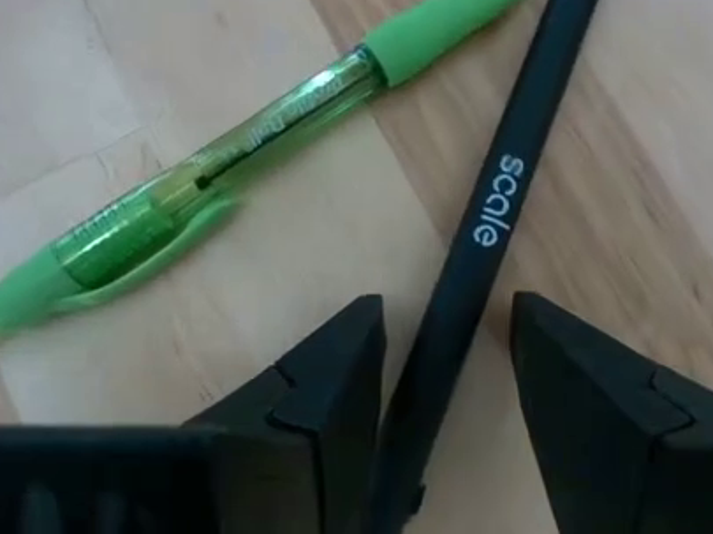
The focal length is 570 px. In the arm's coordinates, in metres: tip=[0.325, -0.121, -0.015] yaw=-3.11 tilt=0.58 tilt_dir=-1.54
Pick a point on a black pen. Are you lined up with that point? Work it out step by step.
Black pen: pixel (499, 226)
Spot straight below the gripper: (451, 322)
Error right in the picture: about 0.009 m
Error up in the picture: about 0.016 m
Picture right, in the arm's axes = (cos(yaw), sin(yaw)) = (cos(-3.11), sin(-3.11)) = (-1.000, -0.032)
Picture up, in the arm's axes = (-sin(yaw), cos(yaw)) = (0.032, -1.000)
Move = error right * picture right + error up * picture up = 0.009 * (-1.000, -0.032) + 0.016 * (0.032, -1.000) = (-0.008, -0.016) m
Goal = tip + move = (0.325, -0.121) + (-0.008, -0.016) = (0.317, -0.137) m
Length of the move = sqrt((-0.008)^2 + (-0.016)^2) = 0.018 m
Lined up (within 0.02 m)? 0.018 < 0.02, so yes
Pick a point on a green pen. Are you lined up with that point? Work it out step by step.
Green pen: pixel (245, 138)
Spot straight below the gripper: (451, 322)
Error right in the picture: about -0.038 m
Error up in the picture: about 0.033 m
Picture right, in the arm's axes = (cos(yaw), sin(yaw)) = (cos(-3.11), sin(-3.11)) = (-1.000, -0.032)
Picture up, in the arm's axes = (-sin(yaw), cos(yaw)) = (0.032, -1.000)
Move = error right * picture right + error up * picture up = -0.038 * (-1.000, -0.032) + 0.033 * (0.032, -1.000) = (0.039, -0.032) m
Goal = tip + move = (0.325, -0.121) + (0.039, -0.032) = (0.364, -0.153) m
Length of the move = sqrt(0.039^2 + (-0.032)^2) = 0.050 m
Lined up (within 0.02 m)? 0.050 >= 0.02, so no
